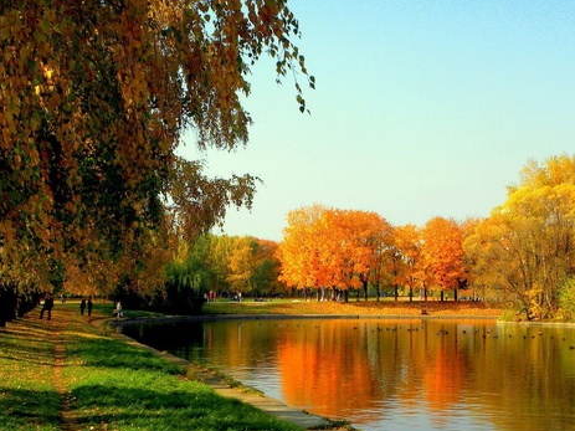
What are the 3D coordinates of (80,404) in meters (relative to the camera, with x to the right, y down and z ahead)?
(-4.18, 3.80, 16.90)

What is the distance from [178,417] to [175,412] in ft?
1.85

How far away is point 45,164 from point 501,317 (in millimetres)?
68453

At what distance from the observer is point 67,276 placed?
3191cm

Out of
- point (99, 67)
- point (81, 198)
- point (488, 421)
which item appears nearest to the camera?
point (99, 67)

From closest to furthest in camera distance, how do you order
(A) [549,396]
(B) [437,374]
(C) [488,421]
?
1. (C) [488,421]
2. (A) [549,396]
3. (B) [437,374]

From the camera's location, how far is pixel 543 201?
75.7m

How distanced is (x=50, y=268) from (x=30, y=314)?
1801 inches

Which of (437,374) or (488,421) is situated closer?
(488,421)

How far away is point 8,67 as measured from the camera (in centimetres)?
584

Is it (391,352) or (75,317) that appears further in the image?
(75,317)

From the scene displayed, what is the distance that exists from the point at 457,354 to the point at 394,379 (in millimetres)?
11038

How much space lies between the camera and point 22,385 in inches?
737

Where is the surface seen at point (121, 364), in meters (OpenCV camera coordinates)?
(-5.03, 4.50, 25.30)

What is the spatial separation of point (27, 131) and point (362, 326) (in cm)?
6609

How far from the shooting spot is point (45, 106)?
20.8 ft

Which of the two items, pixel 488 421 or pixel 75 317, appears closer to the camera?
pixel 488 421

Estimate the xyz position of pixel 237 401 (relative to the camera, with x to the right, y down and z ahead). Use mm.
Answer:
(-1076, 4036, 18140)

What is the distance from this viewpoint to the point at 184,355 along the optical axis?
38.4m

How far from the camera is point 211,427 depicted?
14.2m

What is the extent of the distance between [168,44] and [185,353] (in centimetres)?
2649

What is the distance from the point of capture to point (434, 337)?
5381cm

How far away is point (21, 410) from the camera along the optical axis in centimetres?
1510
